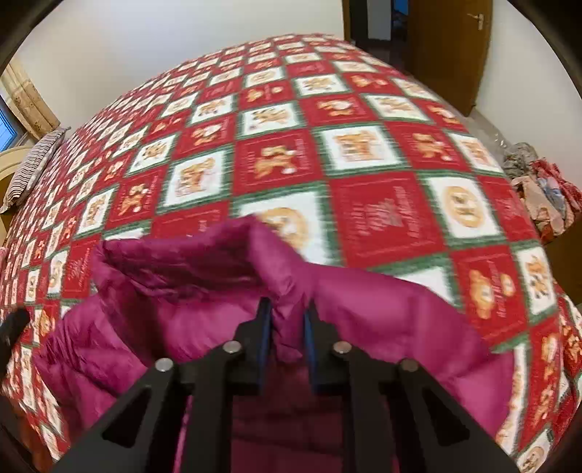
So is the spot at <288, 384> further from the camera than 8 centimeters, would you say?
Yes.
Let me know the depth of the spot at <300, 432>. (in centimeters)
10.2 centimeters.
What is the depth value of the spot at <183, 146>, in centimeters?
Approximately 27.5 centimeters.
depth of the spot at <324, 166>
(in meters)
Its depth is about 0.214 meters.
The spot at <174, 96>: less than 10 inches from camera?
No.
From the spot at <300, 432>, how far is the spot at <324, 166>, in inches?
9.0 inches or so.
